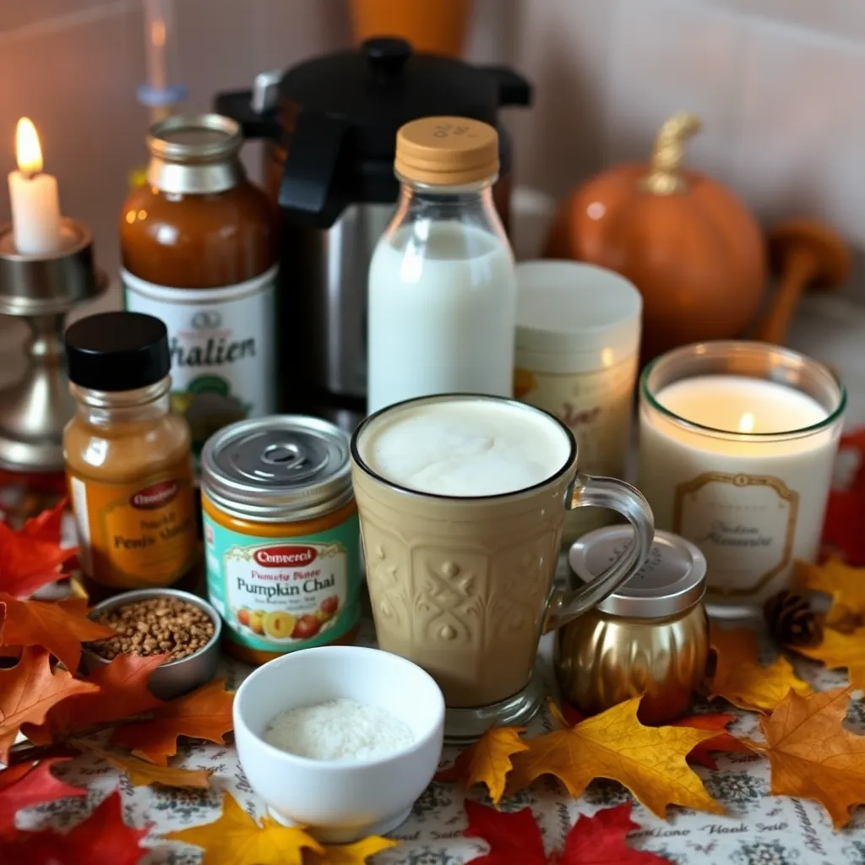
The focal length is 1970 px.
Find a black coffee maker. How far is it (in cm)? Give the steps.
Position in the image: (350, 193)
Opposite edges: (288, 408), (392, 38)
Size in pixels = √((392 − 288)² + (408 − 38)²) = 384 px
Real size ≈ 19.7 cm
Depth = focal length × real size / size in pixels = 1970 × 19.7 / 384 = 101.1 cm
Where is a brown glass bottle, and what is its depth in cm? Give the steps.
Position in the image: (206, 270)
Opposite edges: (182, 116), (226, 423)
Size in pixels = √((226 − 182)² + (423 − 116)²) = 310 px
Real size ≈ 15.3 cm
Depth = focal length × real size / size in pixels = 1970 × 15.3 / 310 = 97.2 cm
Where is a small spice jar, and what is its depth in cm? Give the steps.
Position in the image: (579, 362)
Opposite edges: (566, 261), (602, 524)
Size in pixels = √((602 − 566)² + (524 − 261)²) = 265 px
Real size ≈ 13.4 cm
Depth = focal length × real size / size in pixels = 1970 × 13.4 / 265 = 99.6 cm
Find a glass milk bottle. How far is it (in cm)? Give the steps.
Position in the image: (443, 270)
Opposite edges: (435, 392), (451, 116)
Size in pixels = √((451 − 435)² + (392 − 116)²) = 276 px
Real size ≈ 13.0 cm
Depth = focal length × real size / size in pixels = 1970 × 13.0 / 276 = 92.8 cm
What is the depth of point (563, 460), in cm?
86.8
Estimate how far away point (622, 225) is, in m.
1.110
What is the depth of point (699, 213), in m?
1.109
